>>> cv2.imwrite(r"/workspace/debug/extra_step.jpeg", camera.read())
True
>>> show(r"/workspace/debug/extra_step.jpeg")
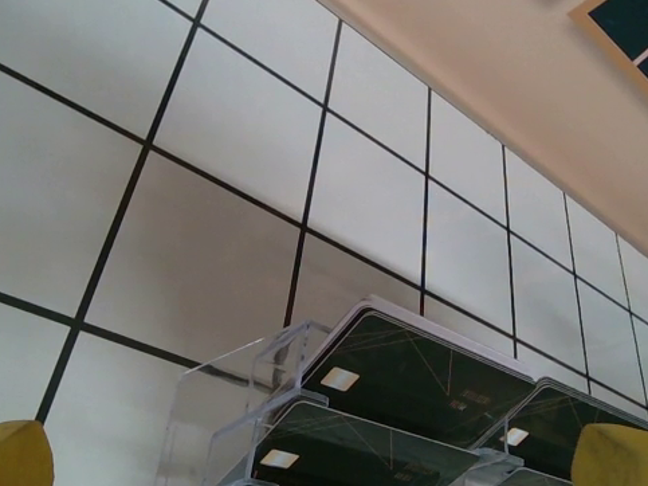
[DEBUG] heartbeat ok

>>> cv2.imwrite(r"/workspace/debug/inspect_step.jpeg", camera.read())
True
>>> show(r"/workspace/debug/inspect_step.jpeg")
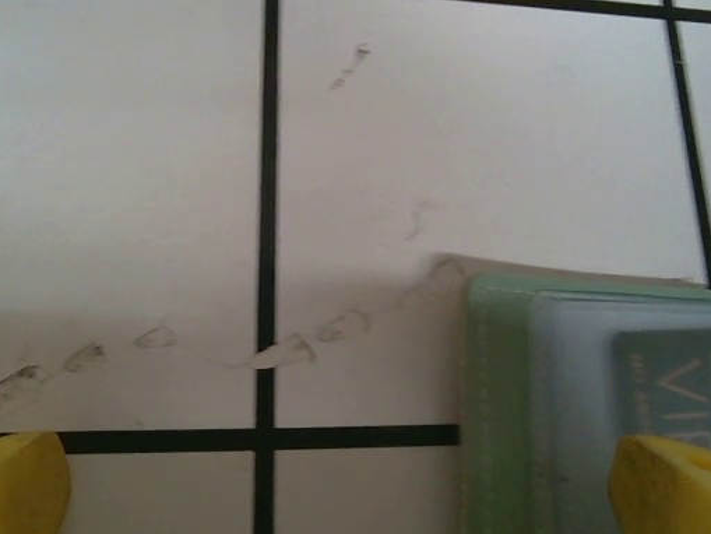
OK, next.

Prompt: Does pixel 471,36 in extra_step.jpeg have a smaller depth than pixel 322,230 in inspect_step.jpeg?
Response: Nope

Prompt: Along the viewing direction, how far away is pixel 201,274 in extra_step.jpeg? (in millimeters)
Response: 262

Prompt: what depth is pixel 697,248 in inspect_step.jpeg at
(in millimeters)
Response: 128

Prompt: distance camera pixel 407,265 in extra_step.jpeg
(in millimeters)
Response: 361

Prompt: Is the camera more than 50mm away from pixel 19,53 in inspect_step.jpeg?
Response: Yep

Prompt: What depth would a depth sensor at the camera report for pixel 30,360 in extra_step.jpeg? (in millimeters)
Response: 200

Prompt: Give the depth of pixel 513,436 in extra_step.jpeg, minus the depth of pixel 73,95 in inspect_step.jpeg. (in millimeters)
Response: 110

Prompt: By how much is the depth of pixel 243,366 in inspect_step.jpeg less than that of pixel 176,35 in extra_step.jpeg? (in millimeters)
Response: 205

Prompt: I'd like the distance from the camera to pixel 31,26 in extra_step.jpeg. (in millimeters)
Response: 254

